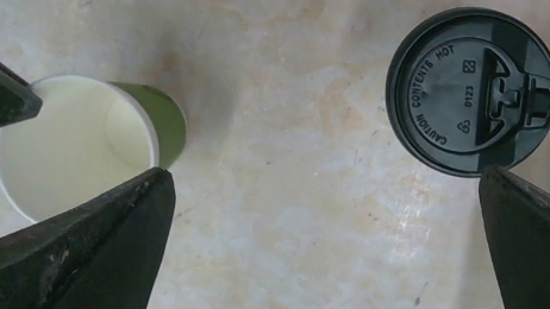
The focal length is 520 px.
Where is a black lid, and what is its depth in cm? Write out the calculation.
Pixel: (470, 88)
Edge pixels: (472, 8), (472, 176)
Size in pixels = 176 - 8 = 168 px
Actual size: about 8.7 cm
Depth = focal length * actual size / size in pixels = 520 * 8.7 / 168 = 26.9 cm
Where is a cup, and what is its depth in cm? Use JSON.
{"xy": [77, 165], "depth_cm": 31.0}
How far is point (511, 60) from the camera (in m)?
0.261
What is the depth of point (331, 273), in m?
0.401
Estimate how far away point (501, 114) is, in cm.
26.5
